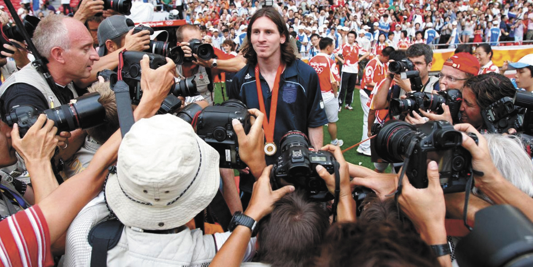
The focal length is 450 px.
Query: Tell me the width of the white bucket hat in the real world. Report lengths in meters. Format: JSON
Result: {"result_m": 0.32}
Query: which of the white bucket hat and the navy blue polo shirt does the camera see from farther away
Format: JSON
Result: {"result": "navy blue polo shirt"}
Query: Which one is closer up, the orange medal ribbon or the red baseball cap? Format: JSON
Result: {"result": "orange medal ribbon"}
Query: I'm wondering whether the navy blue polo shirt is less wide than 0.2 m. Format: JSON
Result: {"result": false}
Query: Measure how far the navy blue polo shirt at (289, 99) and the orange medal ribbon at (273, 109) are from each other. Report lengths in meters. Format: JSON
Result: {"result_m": 0.08}
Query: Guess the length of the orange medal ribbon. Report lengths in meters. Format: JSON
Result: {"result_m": 0.40}
